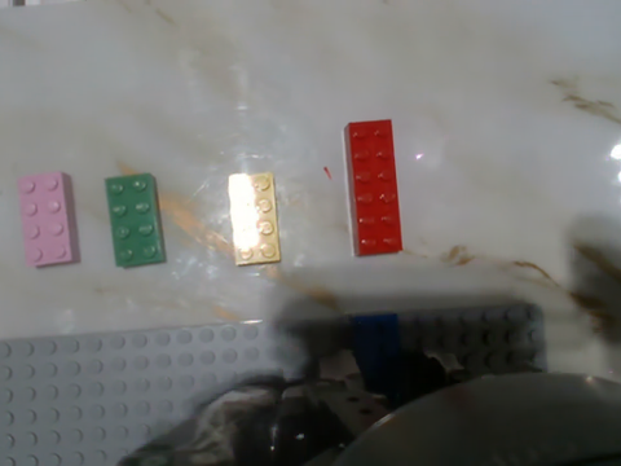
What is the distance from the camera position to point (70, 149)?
213mm

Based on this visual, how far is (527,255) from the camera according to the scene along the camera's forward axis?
0.225m

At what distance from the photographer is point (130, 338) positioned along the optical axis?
0.210 m

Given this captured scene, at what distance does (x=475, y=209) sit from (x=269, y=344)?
93mm

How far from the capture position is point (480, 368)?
8.65 inches

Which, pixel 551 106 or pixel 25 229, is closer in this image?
pixel 25 229

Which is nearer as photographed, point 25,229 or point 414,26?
point 25,229

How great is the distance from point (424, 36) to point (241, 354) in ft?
0.453

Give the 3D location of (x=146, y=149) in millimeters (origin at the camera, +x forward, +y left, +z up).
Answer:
(215, 61, 31)

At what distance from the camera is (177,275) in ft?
0.701

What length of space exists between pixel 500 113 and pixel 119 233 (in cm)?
14.8

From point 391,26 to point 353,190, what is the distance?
0.066 meters

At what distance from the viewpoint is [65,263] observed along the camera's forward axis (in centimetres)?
20.9

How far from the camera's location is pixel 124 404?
20.9 cm

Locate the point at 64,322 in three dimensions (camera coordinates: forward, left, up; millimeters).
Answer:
(209, 89, -33)

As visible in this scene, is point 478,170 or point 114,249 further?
point 478,170

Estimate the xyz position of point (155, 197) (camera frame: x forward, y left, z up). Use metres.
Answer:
(0.210, 0.056, 0.013)

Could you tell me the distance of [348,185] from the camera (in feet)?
0.725

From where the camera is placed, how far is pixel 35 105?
0.213 meters

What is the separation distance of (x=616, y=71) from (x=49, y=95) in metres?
0.215

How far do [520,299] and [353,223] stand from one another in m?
0.069
